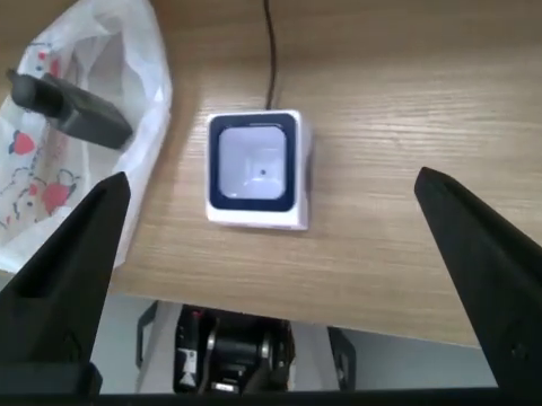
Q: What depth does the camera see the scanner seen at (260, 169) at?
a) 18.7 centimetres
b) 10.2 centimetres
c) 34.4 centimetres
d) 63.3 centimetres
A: c)
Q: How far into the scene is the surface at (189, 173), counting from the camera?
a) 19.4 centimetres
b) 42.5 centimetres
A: b)
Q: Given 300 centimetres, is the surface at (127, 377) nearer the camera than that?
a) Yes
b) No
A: a)
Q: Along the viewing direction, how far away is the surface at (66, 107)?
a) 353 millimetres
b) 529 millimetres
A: a)
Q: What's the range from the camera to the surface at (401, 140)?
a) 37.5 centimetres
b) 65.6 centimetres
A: a)
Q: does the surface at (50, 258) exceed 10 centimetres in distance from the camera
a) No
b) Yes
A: a)
